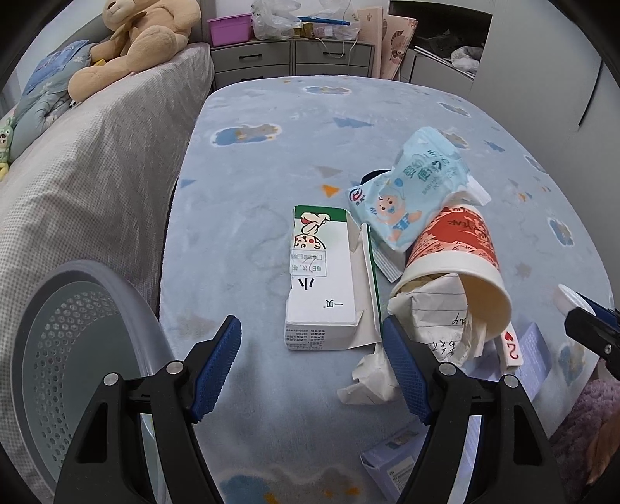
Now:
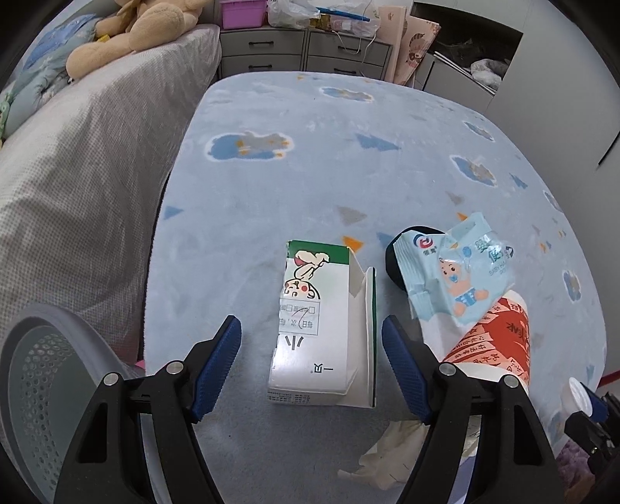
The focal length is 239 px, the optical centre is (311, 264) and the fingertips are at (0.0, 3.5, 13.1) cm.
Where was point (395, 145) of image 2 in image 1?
[367, 123]
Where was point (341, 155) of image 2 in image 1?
[319, 133]
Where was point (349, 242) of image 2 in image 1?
[328, 189]
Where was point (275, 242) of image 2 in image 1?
[267, 190]
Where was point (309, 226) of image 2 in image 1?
[294, 179]
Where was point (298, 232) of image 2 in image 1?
[286, 184]
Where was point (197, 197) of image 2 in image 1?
[205, 170]
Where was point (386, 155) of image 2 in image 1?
[359, 130]
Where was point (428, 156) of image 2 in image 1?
[398, 128]
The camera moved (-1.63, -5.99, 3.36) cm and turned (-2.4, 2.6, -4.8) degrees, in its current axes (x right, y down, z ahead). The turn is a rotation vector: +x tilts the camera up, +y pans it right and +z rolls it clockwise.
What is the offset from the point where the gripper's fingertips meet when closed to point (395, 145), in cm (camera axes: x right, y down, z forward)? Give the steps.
Match in image 1: (367, 123)
Lens distortion: too large to triangulate
Depth ≈ 24.3 cm
Right of the camera ≈ 9.8 cm
Down from the camera ≈ -14.0 cm
From the fingertips = (right, down, depth) - fingertips = (9.8, -14.0, 24.3) - (0.0, 3.5, 13.1) = (9.8, -17.5, 11.2) cm
Between the fingers? no
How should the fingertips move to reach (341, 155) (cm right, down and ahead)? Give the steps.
Match in image 1: (319, 133)
Lens distortion: too large to triangulate
Depth ≈ 21.6 cm
Right of the camera ≈ 2.9 cm
Down from the camera ≈ -10.7 cm
From the fingertips = (right, down, depth) - fingertips = (2.9, -10.7, 21.6) - (0.0, 3.5, 13.1) = (2.9, -14.2, 8.5) cm
Between the fingers? no
